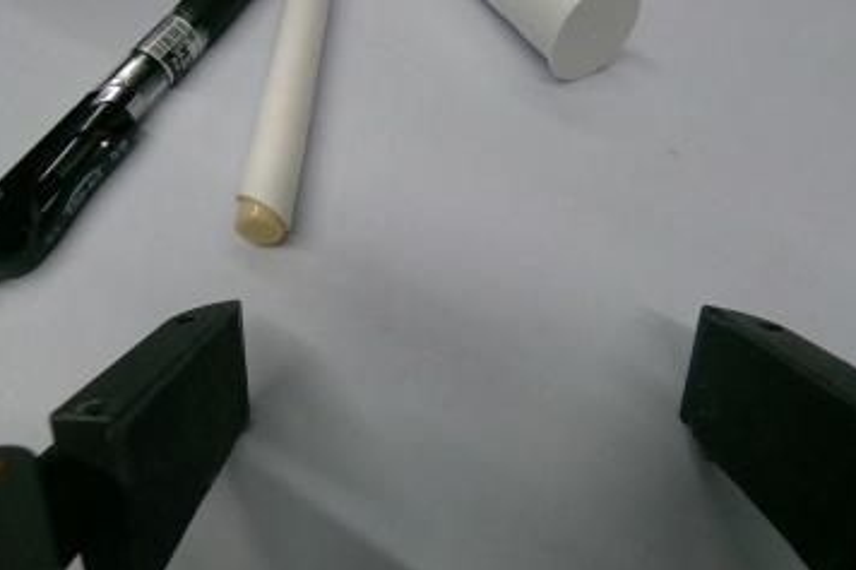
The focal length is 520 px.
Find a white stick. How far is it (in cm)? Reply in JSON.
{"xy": [287, 119], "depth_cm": 12.2}
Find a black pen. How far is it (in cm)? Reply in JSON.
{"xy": [58, 181], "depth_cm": 11.6}
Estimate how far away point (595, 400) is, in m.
0.102
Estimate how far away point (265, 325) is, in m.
0.109
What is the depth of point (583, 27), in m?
0.129
